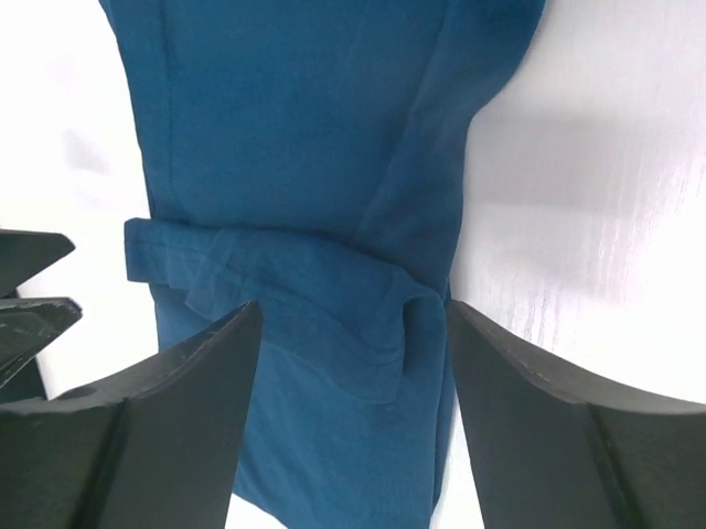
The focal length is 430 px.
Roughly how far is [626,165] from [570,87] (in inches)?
1.31

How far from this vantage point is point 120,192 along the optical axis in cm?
30.4

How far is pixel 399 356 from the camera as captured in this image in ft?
0.599

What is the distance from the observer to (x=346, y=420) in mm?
215

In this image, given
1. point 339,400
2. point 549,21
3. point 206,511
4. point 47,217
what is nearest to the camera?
point 206,511

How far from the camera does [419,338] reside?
18.3 centimetres

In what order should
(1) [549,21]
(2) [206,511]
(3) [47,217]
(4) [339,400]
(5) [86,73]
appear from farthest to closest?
(3) [47,217], (5) [86,73], (4) [339,400], (1) [549,21], (2) [206,511]

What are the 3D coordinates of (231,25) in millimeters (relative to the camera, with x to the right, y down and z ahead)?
(-60, -120, 209)

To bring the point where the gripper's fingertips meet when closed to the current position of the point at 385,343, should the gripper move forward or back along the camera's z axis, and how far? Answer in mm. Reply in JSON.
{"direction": "forward", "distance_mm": 34}

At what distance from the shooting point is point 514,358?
96 millimetres

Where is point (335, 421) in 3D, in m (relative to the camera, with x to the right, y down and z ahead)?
(-0.010, 0.077, 0.220)

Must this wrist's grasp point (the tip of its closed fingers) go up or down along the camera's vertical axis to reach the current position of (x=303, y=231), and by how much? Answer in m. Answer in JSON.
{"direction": "up", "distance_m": 0.036}

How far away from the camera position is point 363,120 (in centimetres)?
18.3

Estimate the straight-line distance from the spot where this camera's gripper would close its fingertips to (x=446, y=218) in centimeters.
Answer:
5.8

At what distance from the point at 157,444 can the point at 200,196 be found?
7.60 inches

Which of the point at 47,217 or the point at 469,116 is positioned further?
the point at 47,217

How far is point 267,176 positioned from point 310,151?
29mm

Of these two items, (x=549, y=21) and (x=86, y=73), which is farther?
(x=86, y=73)

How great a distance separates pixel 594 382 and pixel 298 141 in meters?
0.163

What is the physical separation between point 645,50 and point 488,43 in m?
0.049

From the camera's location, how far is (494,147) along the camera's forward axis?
0.168m

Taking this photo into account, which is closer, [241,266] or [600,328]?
[600,328]

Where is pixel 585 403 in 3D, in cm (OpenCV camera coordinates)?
(3.7, 2.1, 6.8)

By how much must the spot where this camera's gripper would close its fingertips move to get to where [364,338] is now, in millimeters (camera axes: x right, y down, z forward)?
(6, 12, 39)

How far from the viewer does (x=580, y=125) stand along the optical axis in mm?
151

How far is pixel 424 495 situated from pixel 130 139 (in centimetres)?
27.9

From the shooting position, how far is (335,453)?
0.226 metres
